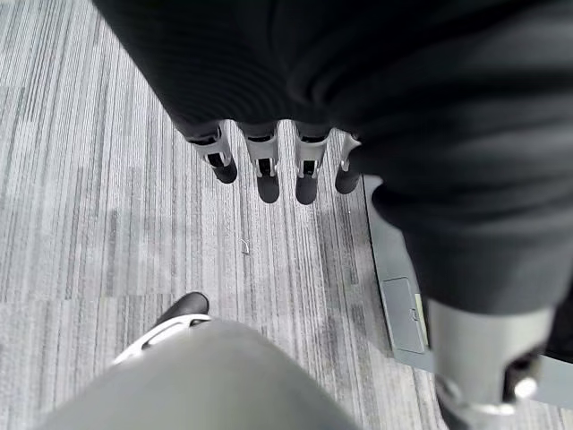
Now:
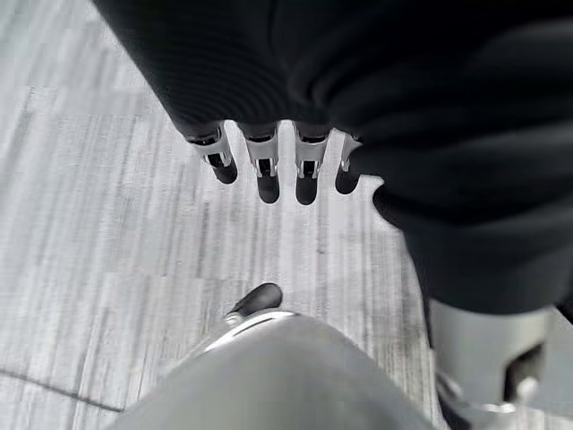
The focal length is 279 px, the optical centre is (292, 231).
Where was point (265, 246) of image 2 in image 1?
[188, 245]
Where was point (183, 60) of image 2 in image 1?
on the gripper
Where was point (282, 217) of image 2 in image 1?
[204, 214]
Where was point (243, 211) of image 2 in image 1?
[161, 211]
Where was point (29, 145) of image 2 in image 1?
out of view
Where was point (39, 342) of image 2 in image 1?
out of view
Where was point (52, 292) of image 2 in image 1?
out of view
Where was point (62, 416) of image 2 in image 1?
out of view
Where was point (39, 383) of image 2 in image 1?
out of view
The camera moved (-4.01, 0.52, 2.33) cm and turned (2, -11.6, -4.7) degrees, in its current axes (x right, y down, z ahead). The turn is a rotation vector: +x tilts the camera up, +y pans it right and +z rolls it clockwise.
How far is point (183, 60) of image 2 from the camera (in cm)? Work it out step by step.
Same point in image 1: it moves with the camera, so can't triangulate
Depth ≈ 6.7 cm
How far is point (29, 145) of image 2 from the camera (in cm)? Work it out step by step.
Same point in image 1: out of view, so can't triangulate
Depth ≈ 64.2 cm
